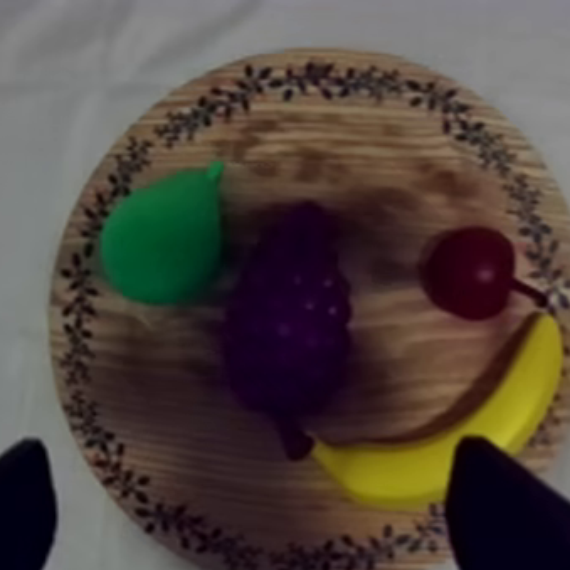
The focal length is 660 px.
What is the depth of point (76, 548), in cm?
36.8
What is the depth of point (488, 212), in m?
0.341
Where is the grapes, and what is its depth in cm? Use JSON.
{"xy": [290, 328], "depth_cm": 31.1}
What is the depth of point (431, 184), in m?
0.350
